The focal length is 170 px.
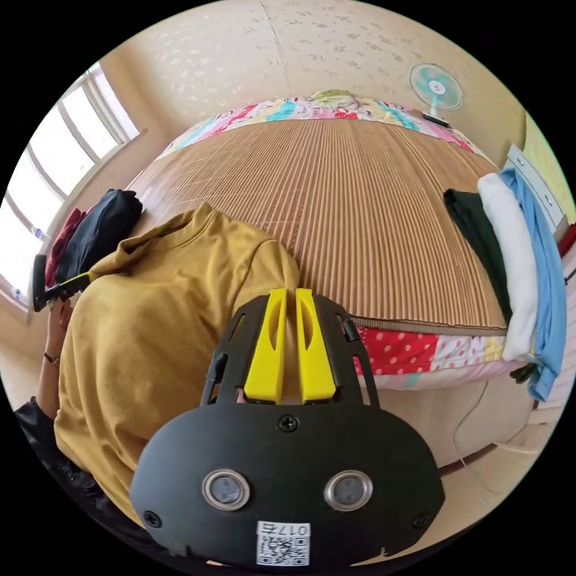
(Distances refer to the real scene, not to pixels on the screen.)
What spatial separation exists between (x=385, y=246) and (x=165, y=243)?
336 mm

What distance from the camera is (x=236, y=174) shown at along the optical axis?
1.083ft

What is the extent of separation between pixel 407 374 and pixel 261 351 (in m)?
0.186

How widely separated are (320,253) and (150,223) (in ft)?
1.464

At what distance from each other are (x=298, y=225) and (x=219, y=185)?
24.5cm

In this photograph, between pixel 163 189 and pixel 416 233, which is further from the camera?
pixel 163 189

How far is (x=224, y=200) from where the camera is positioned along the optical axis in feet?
0.959

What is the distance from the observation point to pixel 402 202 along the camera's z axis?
0.736 ft

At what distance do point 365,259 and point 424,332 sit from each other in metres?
0.112

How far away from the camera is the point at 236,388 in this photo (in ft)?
0.194

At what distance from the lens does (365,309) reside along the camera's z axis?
168 mm

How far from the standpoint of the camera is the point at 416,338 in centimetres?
15.4

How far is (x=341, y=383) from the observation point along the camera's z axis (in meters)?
0.061

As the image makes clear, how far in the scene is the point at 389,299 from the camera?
169 millimetres

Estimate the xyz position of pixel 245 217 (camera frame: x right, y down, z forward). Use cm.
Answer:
(-7.4, -12.9, 26.1)

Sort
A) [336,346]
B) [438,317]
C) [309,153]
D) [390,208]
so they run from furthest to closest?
[309,153] → [390,208] → [438,317] → [336,346]

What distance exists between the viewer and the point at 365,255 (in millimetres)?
194

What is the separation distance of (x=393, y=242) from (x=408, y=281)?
0.198ft

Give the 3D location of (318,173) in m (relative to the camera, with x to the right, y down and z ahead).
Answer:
(0.058, -0.237, 0.279)

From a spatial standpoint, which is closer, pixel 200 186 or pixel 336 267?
pixel 336 267

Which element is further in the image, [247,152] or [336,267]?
[247,152]

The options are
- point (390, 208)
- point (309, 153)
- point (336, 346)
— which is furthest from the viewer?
point (309, 153)

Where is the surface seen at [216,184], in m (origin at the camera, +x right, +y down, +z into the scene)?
(-0.171, -0.258, 0.326)
